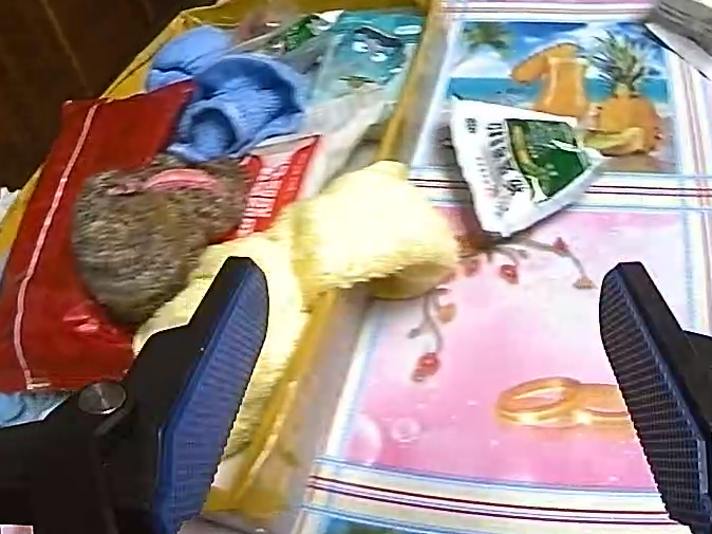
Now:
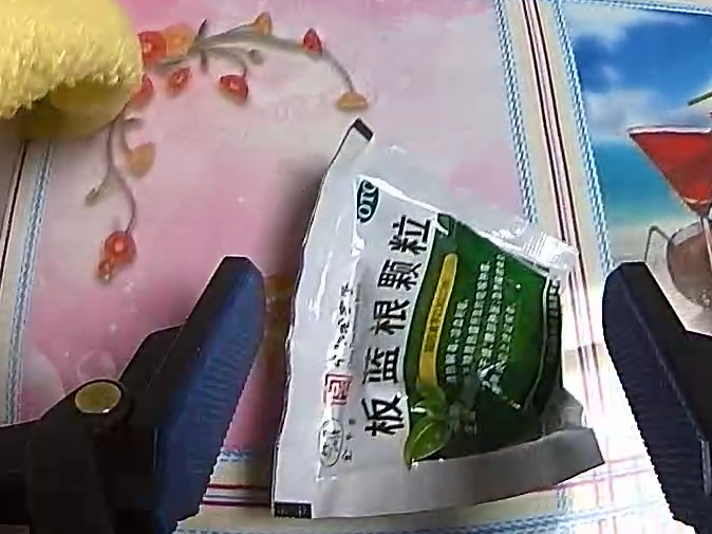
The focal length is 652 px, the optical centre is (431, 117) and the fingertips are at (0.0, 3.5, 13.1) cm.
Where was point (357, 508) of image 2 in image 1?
[556, 522]
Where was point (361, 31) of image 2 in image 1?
[592, 238]
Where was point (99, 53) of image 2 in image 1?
[436, 247]
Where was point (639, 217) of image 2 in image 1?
out of view
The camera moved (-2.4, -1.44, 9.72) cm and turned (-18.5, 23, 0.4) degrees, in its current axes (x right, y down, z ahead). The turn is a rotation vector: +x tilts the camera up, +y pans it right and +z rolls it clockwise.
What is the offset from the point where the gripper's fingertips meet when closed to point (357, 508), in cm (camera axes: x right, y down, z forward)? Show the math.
In image 1: (556, 522)
Lens distortion: too large to triangulate
Depth ~ 11.2 cm
Right of the camera ~ -1.5 cm
Down from the camera ~ 7.7 cm
From the fingertips = (right, down, depth) - fingertips = (-1.5, 7.7, 11.2) - (0.0, 3.5, 13.1) = (-1.5, 4.2, -1.9) cm
Between the fingers? no
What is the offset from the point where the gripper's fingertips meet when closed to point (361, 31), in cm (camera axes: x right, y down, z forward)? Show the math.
In image 1: (592, 238)
Lens distortion: too large to triangulate
Depth ~ 18.2 cm
Right of the camera = (x - centre x) * depth / focal length = (361 - 431) * 18.2 / 652 = -2.0 cm
Down from the camera = (y - centre y) * depth / focal length = (31 - 117) * 18.2 / 652 = -2.4 cm
From the fingertips = (right, down, depth) - fingertips = (-2.0, -2.4, 18.2) - (0.0, 3.5, 13.1) = (-2.0, -5.9, 5.1) cm
Between the fingers? no
